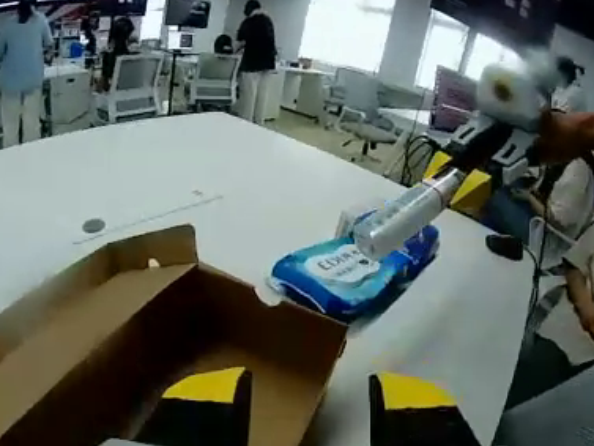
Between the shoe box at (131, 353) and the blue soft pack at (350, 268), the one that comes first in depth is the shoe box.
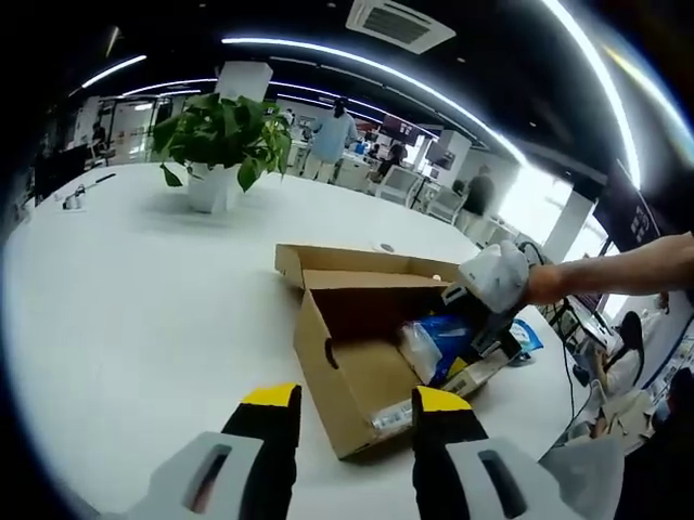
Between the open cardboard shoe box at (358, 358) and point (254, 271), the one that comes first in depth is the open cardboard shoe box at (358, 358).
